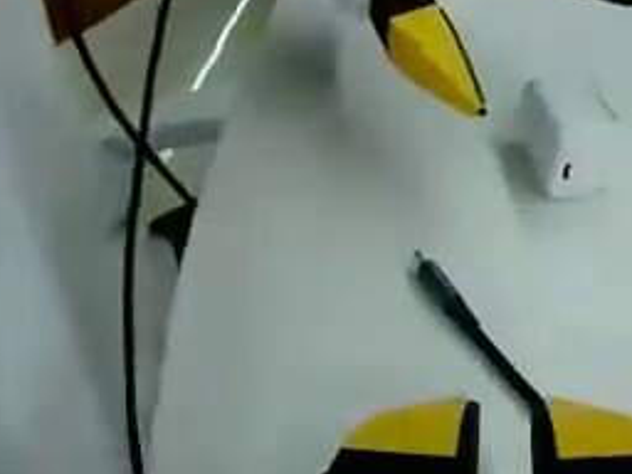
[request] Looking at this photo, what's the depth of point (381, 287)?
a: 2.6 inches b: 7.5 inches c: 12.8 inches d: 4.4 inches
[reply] b
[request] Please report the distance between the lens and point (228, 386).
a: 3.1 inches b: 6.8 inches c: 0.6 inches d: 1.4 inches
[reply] b
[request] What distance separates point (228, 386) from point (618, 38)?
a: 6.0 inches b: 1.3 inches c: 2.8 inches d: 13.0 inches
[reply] d
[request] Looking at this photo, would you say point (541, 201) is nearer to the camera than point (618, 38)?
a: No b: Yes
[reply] b
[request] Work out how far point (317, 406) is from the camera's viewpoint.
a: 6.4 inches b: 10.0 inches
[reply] a
